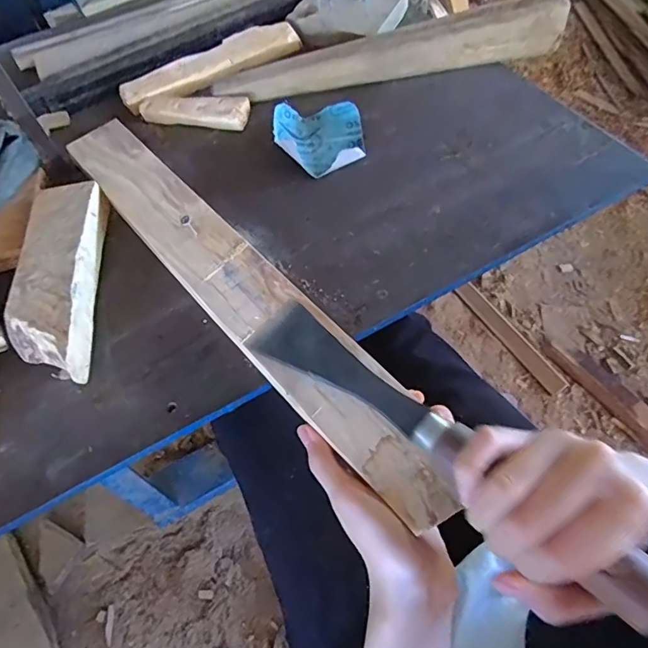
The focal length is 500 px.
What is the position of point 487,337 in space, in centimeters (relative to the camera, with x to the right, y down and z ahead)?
(39.8, 3.4, 123.0)

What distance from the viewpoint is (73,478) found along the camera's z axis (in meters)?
0.329

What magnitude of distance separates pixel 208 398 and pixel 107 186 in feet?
0.770

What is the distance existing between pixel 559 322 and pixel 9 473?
47.66 inches

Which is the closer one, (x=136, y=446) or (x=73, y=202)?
(x=136, y=446)

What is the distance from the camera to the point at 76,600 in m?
0.963

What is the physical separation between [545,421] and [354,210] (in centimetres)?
86.8

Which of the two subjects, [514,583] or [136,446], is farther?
[136,446]

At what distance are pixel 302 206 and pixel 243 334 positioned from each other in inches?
5.98

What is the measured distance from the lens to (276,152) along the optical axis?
1.599ft

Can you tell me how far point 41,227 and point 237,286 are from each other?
0.602 ft

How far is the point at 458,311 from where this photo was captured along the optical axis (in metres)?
1.272

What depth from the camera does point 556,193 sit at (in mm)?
432

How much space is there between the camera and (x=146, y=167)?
45.9 centimetres

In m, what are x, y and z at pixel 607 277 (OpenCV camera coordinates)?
(0.738, -0.120, 1.320)

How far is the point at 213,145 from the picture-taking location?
511 mm

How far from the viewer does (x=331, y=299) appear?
1.287 ft

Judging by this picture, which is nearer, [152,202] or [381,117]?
[152,202]

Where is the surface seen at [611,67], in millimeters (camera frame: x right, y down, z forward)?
(975, -870, 1731)

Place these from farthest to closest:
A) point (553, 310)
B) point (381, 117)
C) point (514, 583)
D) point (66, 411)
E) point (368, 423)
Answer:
point (553, 310) > point (381, 117) > point (66, 411) > point (368, 423) > point (514, 583)

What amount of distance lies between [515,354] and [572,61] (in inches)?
47.69

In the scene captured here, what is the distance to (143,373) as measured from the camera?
371 mm

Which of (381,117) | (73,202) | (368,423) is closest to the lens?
(368,423)
